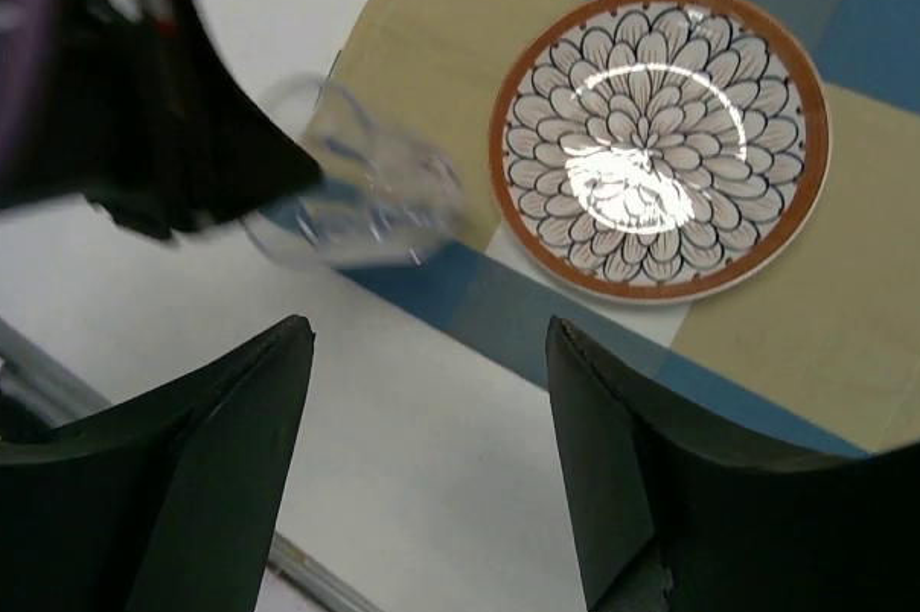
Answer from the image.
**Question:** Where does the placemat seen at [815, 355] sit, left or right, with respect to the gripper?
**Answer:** right

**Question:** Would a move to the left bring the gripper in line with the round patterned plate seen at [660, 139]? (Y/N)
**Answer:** N

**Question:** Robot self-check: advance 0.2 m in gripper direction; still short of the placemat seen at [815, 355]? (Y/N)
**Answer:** N

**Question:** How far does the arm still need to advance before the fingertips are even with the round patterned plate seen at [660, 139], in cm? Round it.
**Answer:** ~23 cm

